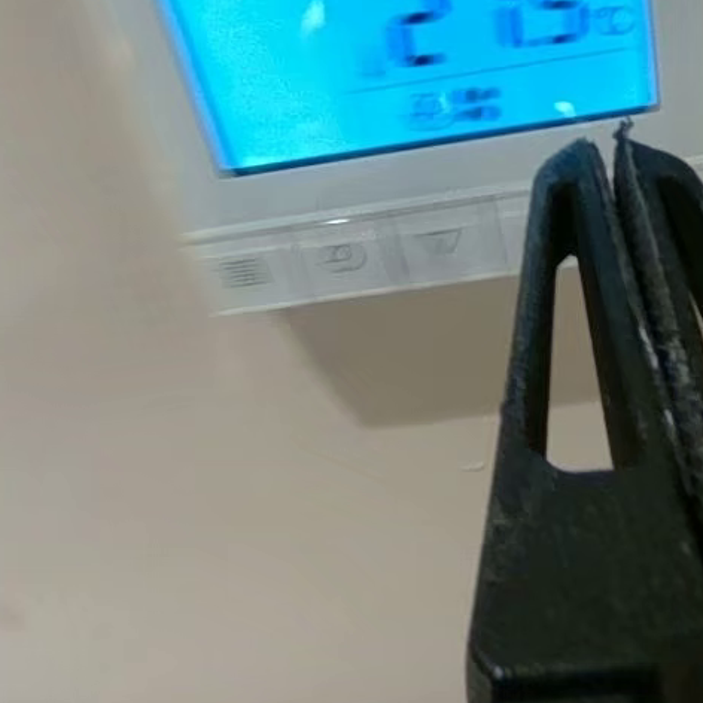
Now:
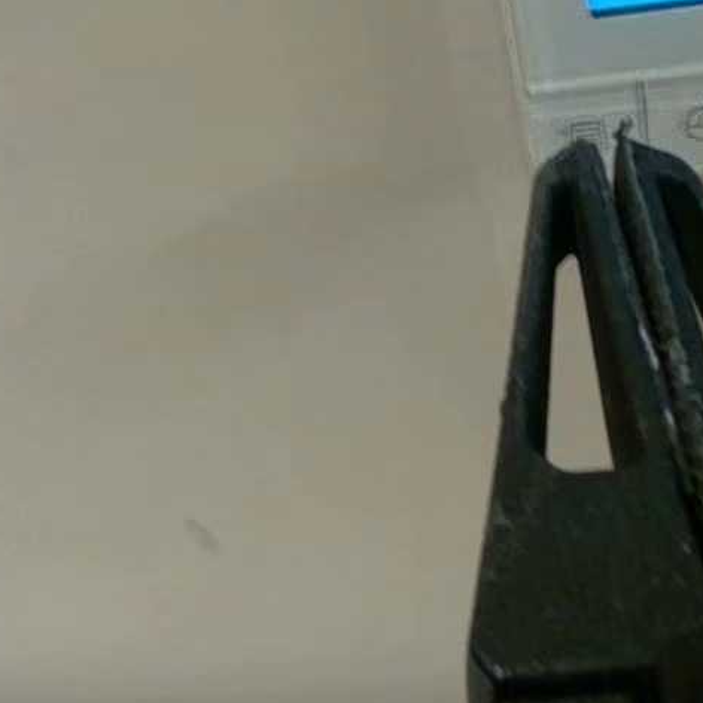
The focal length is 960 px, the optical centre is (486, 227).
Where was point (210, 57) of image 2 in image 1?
out of view
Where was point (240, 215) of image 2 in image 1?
out of view
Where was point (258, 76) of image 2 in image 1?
out of view
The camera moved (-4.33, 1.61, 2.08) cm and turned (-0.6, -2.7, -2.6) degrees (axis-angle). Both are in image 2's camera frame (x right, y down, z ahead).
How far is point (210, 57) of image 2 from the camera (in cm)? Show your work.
Match in image 1: out of view, so can't triangulate
Estimated depth: about 13.8 cm
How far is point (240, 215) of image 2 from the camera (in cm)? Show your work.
Match in image 1: out of view, so can't triangulate
Estimated depth: about 15.2 cm
